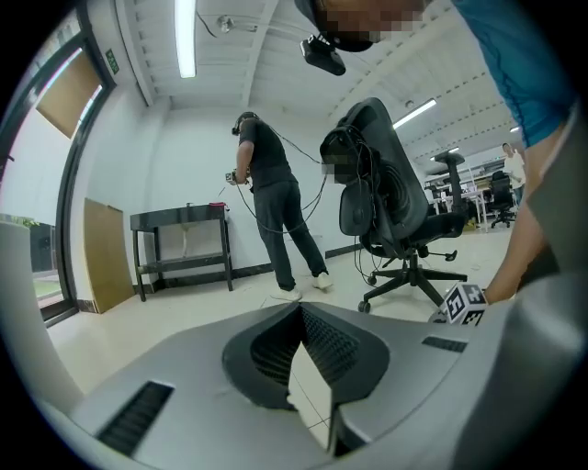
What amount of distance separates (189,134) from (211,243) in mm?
1635

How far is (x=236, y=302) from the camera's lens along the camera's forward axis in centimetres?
94.9

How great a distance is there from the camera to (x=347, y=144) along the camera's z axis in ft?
1.750

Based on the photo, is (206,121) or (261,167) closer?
(261,167)

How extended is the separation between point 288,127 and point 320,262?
7.562 ft

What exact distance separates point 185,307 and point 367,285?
146.1 cm

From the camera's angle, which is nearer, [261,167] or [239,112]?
[261,167]

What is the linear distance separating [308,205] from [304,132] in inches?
54.43

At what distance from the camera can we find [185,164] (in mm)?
1442

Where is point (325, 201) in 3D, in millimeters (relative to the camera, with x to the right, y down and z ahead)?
(481, -501, 2205)

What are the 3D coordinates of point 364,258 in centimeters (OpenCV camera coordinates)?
(93.9, 36.4, 178.5)

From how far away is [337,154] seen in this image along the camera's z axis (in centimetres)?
62.2

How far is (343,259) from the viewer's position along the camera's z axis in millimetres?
1955

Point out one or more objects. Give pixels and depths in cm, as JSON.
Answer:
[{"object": "black table", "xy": [185, 221], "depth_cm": 105.6}]

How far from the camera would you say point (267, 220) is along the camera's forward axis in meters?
0.880

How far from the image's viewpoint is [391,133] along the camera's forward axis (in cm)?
42.0

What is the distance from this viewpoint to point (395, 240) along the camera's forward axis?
0.473 m

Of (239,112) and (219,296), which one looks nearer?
(219,296)
